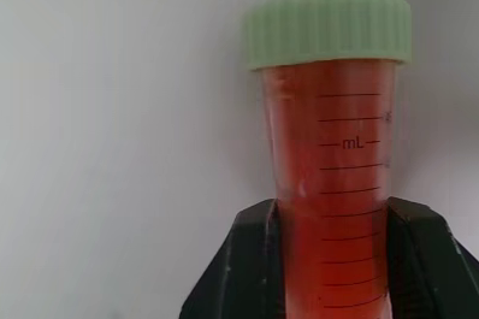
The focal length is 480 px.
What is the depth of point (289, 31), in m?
0.08
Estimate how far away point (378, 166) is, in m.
0.09
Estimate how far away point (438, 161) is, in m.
0.11
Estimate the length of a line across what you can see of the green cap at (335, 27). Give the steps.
True size ≈ 3.1 cm
Endpoints: (245, 32), (410, 23)
Apparent size = √((410 - 245)² + (32 - 23)²) = 165 px
